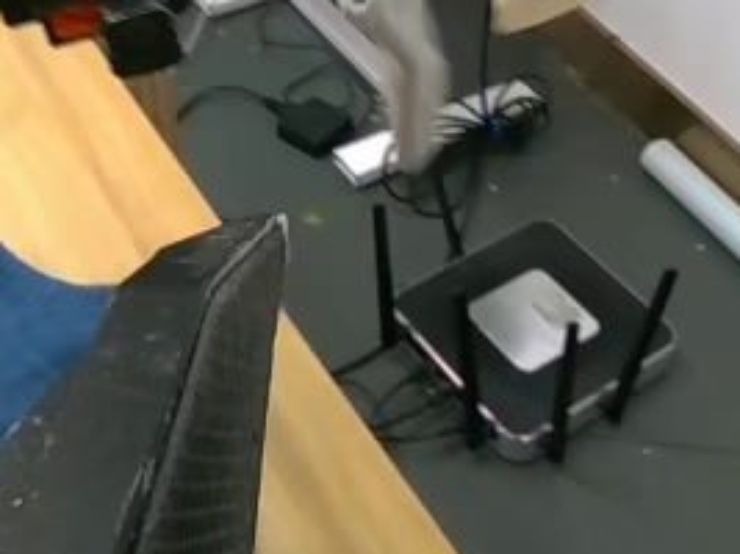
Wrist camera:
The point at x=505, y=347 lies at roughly 1139 millimeters from the camera.
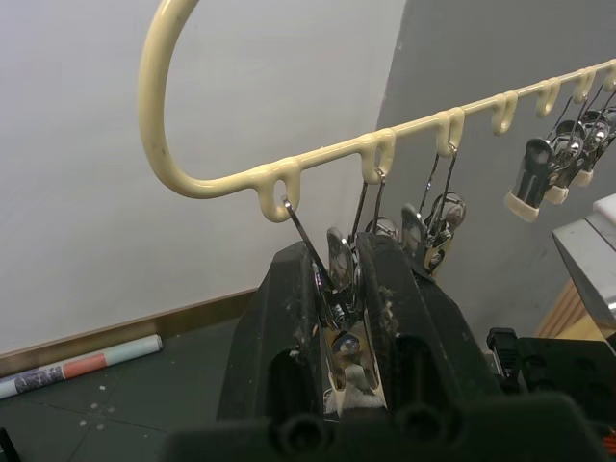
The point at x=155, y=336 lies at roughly 1033 millimeters from the camera.
